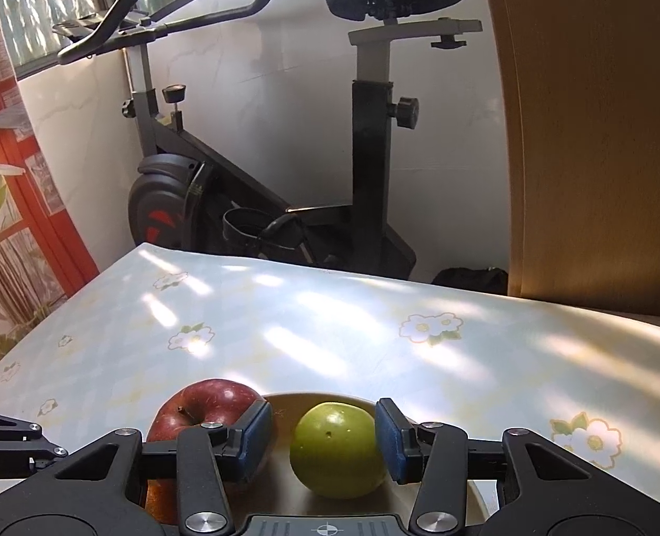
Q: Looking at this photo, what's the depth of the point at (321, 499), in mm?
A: About 171 mm.
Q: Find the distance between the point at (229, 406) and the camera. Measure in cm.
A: About 17.0 cm.
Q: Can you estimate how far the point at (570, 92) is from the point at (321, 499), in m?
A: About 0.287 m.
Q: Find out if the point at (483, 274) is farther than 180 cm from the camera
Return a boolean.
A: False
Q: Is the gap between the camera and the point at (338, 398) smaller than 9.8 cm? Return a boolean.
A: False
